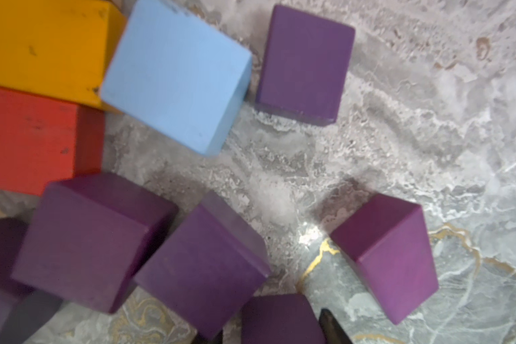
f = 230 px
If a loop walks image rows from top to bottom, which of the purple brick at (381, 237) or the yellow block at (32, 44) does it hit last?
the purple brick
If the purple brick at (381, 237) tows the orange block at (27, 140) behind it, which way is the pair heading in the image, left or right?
right
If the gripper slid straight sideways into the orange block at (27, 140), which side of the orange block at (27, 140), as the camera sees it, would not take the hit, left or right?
left
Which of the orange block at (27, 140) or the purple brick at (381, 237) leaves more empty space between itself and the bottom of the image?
the orange block
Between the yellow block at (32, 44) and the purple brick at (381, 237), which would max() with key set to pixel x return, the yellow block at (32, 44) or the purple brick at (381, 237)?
the purple brick
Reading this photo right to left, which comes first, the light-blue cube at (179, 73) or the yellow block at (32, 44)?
the light-blue cube
